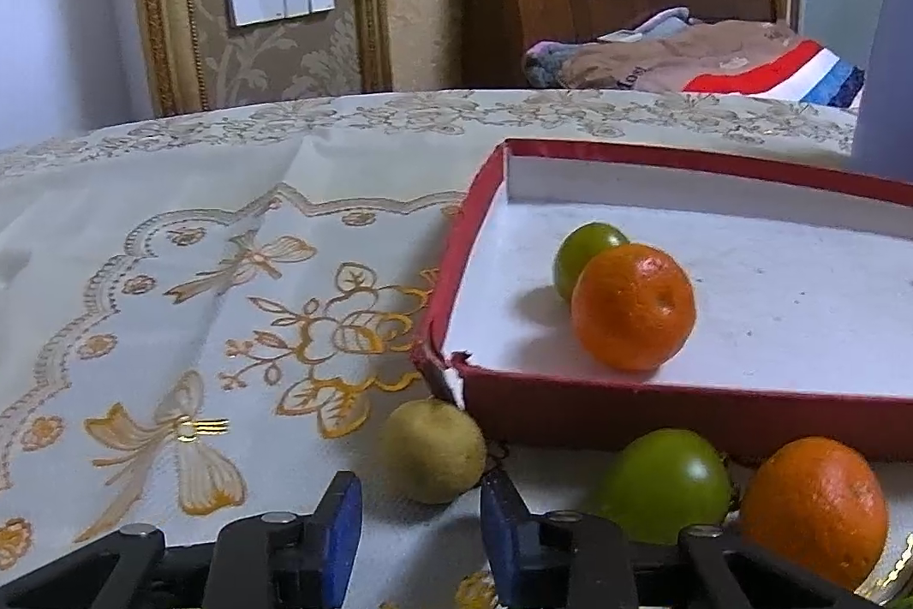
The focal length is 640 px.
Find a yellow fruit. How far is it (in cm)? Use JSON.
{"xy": [433, 450], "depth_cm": 16.8}
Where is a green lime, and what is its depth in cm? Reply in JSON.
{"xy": [666, 480], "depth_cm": 14.7}
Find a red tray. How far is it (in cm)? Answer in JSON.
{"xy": [828, 330], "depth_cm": 23.4}
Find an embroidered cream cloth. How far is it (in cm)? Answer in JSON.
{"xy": [162, 322], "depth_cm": 26.4}
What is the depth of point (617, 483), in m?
0.153
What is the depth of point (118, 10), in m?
0.720
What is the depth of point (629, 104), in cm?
52.5
